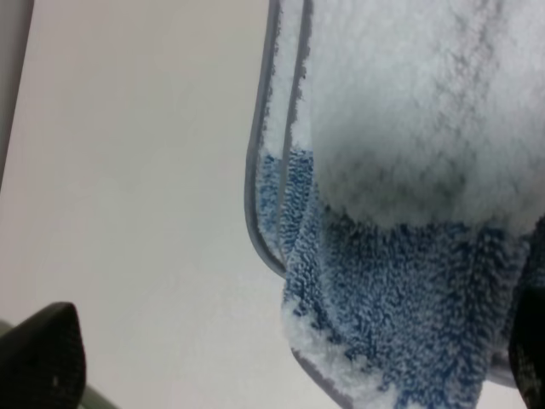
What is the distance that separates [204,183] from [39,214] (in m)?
0.122

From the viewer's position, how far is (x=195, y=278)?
26.0cm

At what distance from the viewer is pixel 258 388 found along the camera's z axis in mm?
246

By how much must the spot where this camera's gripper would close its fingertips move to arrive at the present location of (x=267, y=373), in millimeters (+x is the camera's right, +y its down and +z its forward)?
(-8, 48, 120)

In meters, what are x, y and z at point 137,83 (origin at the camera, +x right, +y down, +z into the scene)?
(-0.073, -0.064, 0.269)

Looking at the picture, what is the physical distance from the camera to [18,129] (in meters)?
0.316

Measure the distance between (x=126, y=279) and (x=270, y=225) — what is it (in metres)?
0.100

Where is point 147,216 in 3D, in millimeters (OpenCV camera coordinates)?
(-68, 5, 272)

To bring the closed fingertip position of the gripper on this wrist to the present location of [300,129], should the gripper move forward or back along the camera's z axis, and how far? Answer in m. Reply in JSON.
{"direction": "forward", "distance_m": 0.086}

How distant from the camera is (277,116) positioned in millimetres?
222

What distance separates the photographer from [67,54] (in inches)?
11.49

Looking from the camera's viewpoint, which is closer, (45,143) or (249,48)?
(249,48)

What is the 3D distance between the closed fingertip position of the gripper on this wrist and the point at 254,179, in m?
0.118

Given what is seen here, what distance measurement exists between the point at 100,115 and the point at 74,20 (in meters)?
0.055

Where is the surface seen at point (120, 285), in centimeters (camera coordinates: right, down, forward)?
(-8.6, 4.3, 28.4)

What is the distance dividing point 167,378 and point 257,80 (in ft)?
0.523

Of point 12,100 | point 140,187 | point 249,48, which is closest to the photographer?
point 249,48

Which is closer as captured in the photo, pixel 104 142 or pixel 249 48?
pixel 249 48

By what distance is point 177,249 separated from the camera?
0.264 m

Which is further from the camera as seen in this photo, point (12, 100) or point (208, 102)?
point (12, 100)

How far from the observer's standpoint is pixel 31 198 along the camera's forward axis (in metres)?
0.313

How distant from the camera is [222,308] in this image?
0.830 feet

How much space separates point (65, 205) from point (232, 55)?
5.37 inches

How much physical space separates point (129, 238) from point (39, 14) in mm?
142

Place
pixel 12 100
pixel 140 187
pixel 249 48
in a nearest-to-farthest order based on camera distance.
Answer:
pixel 249 48 → pixel 140 187 → pixel 12 100

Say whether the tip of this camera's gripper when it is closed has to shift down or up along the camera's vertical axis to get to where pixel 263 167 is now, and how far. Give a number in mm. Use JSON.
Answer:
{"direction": "up", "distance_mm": 48}

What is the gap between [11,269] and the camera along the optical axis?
32.7 centimetres
